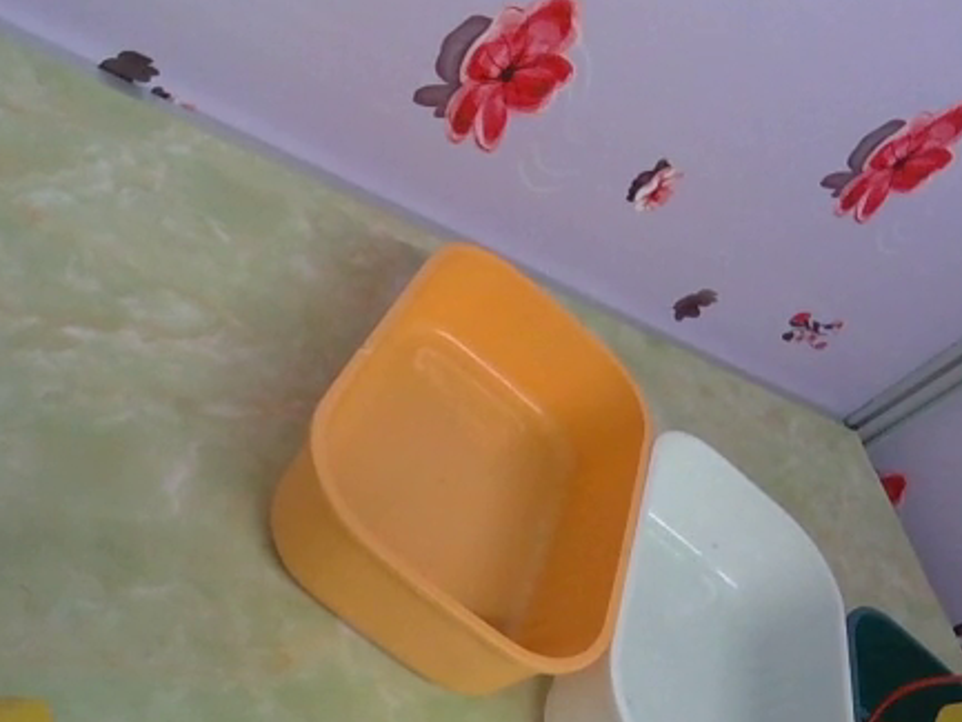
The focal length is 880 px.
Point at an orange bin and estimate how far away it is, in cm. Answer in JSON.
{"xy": [458, 498], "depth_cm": 47.2}
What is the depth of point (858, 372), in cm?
89.5
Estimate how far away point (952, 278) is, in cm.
80.2
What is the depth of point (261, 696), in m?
0.34
